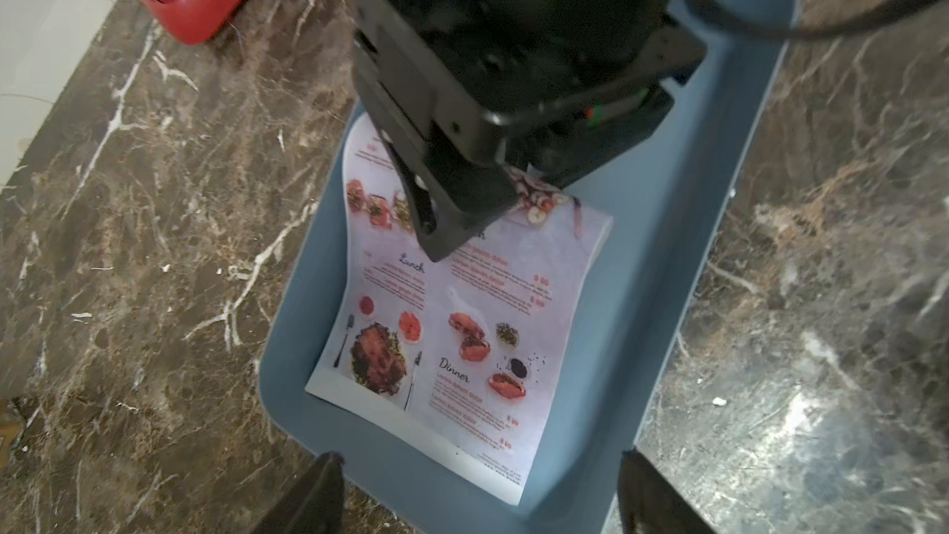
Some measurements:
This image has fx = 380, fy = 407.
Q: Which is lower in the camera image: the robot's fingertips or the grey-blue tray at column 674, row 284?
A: The robot's fingertips
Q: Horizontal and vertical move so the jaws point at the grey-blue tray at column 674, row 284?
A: Right: 0.086 metres, then up: 0.003 metres
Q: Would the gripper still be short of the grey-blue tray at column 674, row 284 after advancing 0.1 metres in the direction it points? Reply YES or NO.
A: NO
